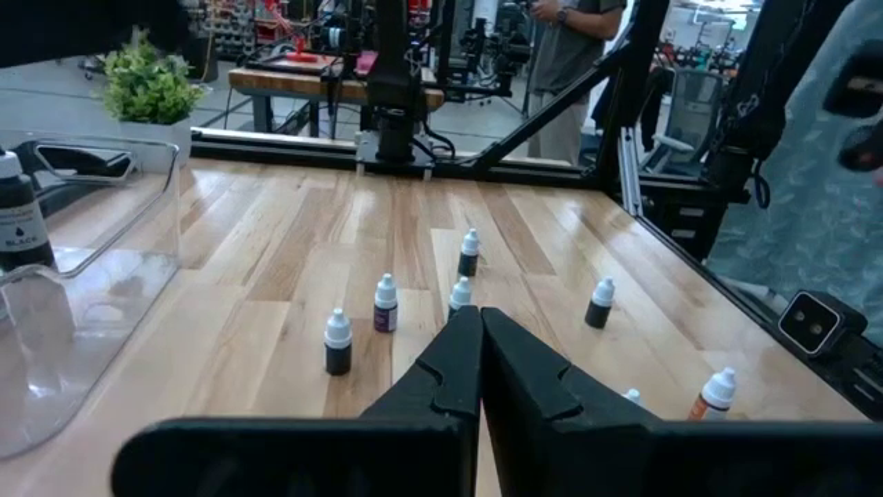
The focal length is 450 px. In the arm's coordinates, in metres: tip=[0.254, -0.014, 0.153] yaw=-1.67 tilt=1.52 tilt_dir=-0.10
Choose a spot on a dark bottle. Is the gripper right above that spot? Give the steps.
Dark bottle: pixel (14, 207)
Where the gripper would land: below the picture
Gap right in the picture ≈ -0.344 m
Gap up in the picture ≈ 0.239 m
Picture right, in the arm's axes = (cos(yaw), sin(yaw)) = (cos(-1.67), sin(-1.67)) = (-0.099, -0.995)
Picture up, in the arm's axes = (-sin(yaw), cos(yaw)) = (0.995, -0.099)
Move = gap right · picture right + gap up · picture up = -0.344 · (-0.099, -0.995) + 0.239 · (0.995, -0.099) = (0.272, 0.319) m
Goal = tip + move = (0.254, -0.014) + (0.272, 0.319) = (0.526, 0.305) m
Length of the move = √(0.272² + 0.319²) = 0.419 m
Lined up (within 0.02 m)? 0.419 ≥ 0.02, so no
